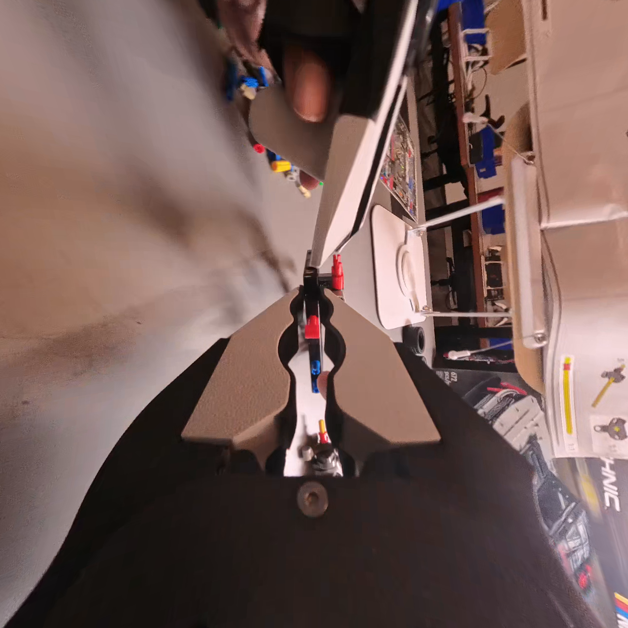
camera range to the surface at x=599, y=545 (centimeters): 36.2
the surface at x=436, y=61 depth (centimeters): 155.7
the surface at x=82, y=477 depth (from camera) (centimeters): 10.7
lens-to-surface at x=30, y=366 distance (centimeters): 9.7
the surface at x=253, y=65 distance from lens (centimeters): 18.8
